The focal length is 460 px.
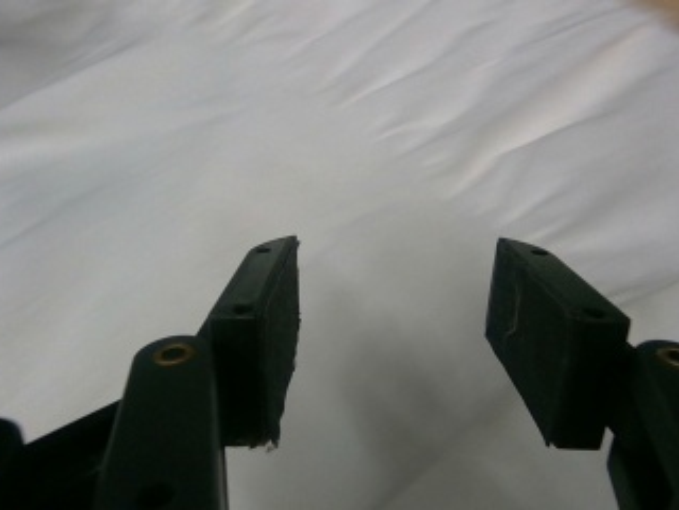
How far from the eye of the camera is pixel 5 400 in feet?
0.549

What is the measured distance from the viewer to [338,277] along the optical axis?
0.591ft

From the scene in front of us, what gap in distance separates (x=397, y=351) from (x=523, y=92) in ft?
0.493

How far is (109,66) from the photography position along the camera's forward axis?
272 mm

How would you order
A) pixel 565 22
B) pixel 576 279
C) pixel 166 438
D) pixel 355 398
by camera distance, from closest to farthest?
pixel 166 438 → pixel 576 279 → pixel 355 398 → pixel 565 22

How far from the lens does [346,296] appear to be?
175mm

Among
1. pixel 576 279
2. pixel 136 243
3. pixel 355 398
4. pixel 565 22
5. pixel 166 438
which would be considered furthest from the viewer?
pixel 565 22

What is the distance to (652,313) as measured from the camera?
16.0cm

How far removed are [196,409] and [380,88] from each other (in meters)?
0.214

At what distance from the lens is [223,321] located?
0.239 feet

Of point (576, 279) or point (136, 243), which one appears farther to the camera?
point (136, 243)

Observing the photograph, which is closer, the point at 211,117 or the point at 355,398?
the point at 355,398

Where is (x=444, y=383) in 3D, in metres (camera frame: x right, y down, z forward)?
(0.035, 0.043, 0.154)

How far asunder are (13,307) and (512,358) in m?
0.194

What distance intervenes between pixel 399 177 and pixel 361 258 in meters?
0.046

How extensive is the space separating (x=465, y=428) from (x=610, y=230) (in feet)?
0.325

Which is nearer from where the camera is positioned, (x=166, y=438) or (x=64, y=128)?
(x=166, y=438)

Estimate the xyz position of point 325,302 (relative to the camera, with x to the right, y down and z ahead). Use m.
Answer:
(-0.005, 0.018, 0.175)

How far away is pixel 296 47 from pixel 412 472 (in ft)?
0.754

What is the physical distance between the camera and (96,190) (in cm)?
22.1

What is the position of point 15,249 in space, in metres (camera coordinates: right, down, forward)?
(-0.143, -0.002, 0.206)

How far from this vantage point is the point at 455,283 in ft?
0.568

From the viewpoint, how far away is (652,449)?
0.060 metres
